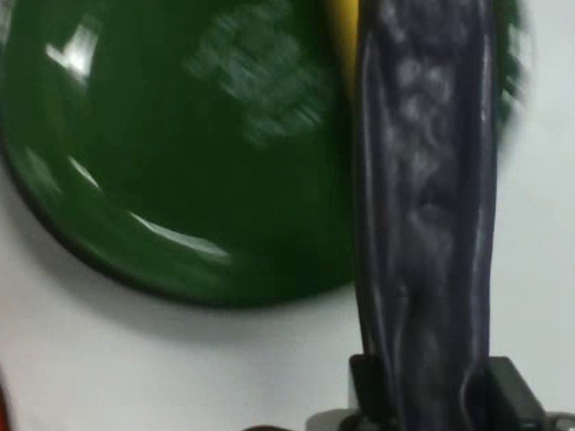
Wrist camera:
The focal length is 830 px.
[INFO] the eggplant @ column 427, row 238 z distance from camera: 178 mm
[INFO] closer: the surface at column 392, row 303 or the green plate @ column 130, row 211: The surface at column 392, row 303
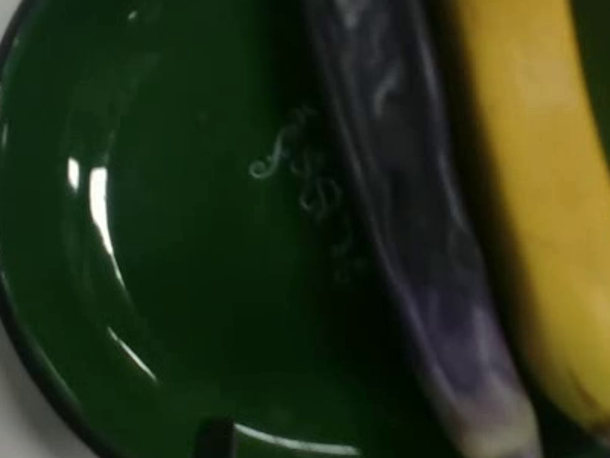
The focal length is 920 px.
[INFO] the banana @ column 551, row 189 z distance from camera: 249 mm
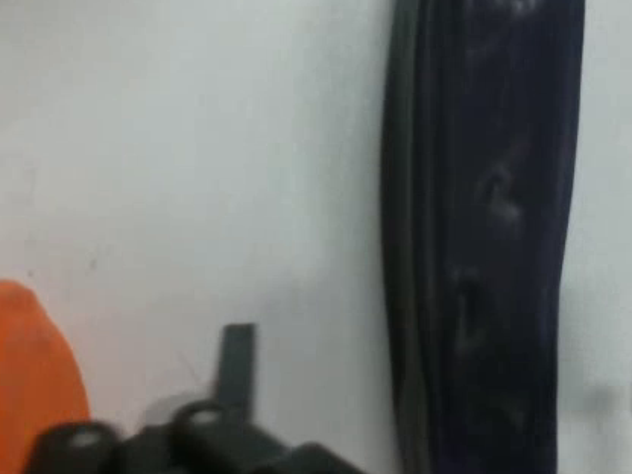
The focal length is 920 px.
[INFO] the eggplant @ column 483, row 160 z distance from camera: 194 mm
